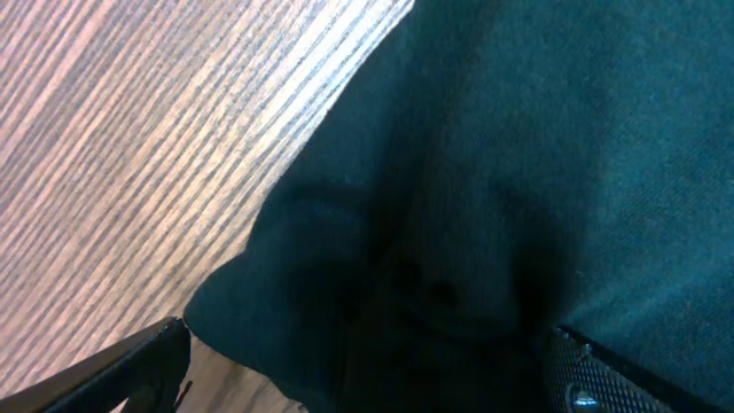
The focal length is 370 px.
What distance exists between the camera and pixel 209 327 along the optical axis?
0.094 m

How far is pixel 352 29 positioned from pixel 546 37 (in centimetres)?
5.3

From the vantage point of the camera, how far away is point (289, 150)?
11.4cm

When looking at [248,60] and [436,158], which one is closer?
[436,158]

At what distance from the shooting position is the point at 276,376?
97 mm

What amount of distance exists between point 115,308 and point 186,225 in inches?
1.53

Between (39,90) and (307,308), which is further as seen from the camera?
(39,90)

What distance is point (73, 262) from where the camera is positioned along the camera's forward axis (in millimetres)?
126

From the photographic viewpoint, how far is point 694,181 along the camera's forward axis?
9.3 centimetres

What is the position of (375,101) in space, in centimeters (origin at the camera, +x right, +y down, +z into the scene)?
(0.2, -2.7, 9.5)

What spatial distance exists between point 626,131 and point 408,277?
6.7cm

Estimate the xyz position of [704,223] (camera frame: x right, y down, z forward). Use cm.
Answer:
(8.5, 0.4, 9.3)

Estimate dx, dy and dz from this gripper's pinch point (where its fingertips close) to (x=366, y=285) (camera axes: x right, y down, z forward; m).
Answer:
(0.000, -0.012, 0.008)

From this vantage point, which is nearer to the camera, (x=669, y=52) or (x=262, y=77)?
(x=669, y=52)

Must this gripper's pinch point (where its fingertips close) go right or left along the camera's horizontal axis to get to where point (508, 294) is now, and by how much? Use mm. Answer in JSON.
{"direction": "right", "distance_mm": 37}

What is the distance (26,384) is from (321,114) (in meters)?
0.141

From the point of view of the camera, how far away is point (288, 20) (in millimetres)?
113

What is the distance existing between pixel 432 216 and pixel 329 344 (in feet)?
0.148

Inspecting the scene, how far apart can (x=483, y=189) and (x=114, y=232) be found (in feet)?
0.389

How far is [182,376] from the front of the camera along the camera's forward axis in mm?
94

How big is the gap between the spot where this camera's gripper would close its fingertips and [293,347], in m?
0.019

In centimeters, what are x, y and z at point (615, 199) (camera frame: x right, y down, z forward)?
(6.2, -0.2, 9.4)

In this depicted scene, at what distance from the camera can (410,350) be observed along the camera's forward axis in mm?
103

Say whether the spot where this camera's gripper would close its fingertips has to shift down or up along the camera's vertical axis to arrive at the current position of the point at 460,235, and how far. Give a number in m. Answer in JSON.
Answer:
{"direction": "up", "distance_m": 0.027}

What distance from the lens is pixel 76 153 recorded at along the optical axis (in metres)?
0.125
